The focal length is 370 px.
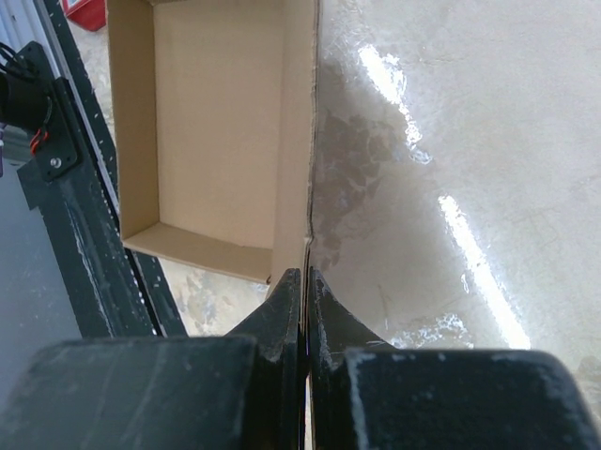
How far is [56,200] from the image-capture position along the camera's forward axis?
50.5 centimetres

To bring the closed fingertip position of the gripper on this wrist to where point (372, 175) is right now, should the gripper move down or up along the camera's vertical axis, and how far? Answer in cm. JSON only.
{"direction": "up", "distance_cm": 7.4}

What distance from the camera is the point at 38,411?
30 millimetres

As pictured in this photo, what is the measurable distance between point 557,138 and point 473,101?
3.12 inches

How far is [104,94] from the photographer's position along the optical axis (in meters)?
0.491

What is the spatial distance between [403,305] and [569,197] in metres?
0.176

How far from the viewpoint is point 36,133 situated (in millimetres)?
512

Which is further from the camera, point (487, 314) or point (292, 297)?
point (487, 314)

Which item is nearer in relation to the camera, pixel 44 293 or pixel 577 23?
pixel 577 23

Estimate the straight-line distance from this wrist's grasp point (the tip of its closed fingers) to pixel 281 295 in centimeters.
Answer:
4.0

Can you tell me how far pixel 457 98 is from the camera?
1.151 ft

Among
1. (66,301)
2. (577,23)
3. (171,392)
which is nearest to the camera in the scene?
(171,392)

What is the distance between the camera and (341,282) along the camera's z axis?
0.384 metres

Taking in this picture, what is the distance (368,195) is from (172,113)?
215mm

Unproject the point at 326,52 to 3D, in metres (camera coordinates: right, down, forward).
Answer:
(0.020, -0.190, 0.393)

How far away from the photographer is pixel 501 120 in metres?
0.339

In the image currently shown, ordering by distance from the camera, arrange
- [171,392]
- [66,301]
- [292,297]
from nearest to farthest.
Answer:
[171,392], [292,297], [66,301]

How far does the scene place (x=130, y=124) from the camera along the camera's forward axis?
13.95 inches

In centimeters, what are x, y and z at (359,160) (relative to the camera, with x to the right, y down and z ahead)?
(5.3, -7.2, 38.0)

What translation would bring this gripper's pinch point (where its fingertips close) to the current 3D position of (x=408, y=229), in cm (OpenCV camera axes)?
(10.0, -1.9, 21.4)

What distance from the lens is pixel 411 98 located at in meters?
0.364

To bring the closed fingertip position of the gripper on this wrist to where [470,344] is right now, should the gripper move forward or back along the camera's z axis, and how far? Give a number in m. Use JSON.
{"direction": "back", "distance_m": 0.116}

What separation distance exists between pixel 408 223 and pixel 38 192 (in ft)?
1.657

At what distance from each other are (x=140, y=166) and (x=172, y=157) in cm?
3.3

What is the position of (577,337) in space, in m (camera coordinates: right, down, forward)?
(0.234, 0.092, 0.317)

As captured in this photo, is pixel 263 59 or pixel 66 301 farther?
pixel 66 301

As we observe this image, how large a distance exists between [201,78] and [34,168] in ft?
1.116
